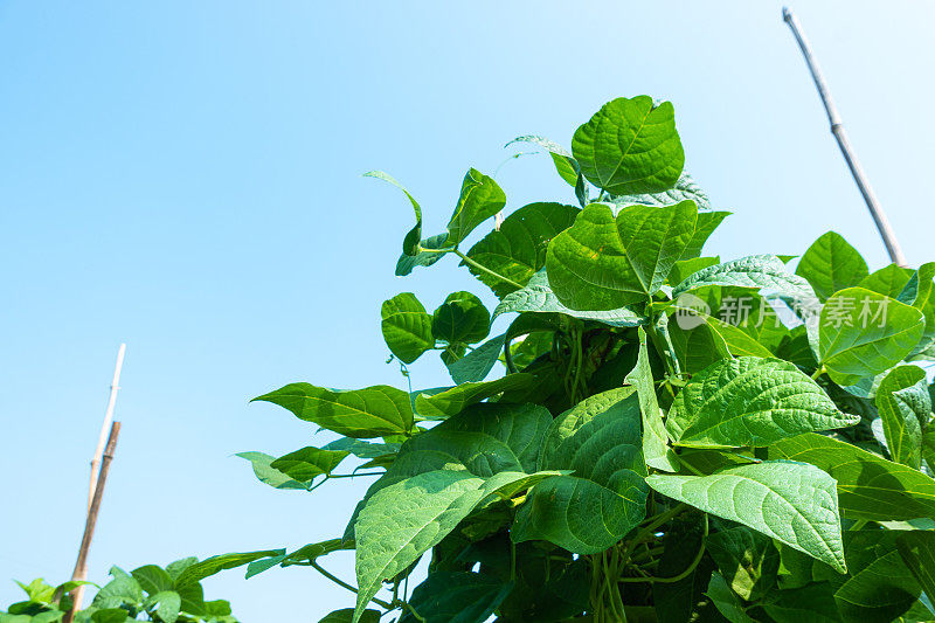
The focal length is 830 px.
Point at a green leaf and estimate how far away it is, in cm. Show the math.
Location: (768, 503)
Opposite edges: (649, 477), (838, 524)
Span in pixels = sqrt((838 - 649)^2 + (524 - 477)^2) = 195 px
Actual span ≈ 9.1 cm
Distance = focal length * actual span / span in pixels = 830 * 9.1 / 195 = 38.7 cm
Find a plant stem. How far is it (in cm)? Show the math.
Location: (345, 583)
Opposite edges: (309, 562), (389, 609)
Span in pixels = sqrt((389 - 309)^2 + (609 - 562)^2) = 93 px
Actual span ≈ 6.0 cm
Distance = focal length * actual span / span in pixels = 830 * 6.0 / 93 = 53.5 cm
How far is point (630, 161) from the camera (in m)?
0.536
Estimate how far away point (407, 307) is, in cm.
63.5
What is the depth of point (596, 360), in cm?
53.9
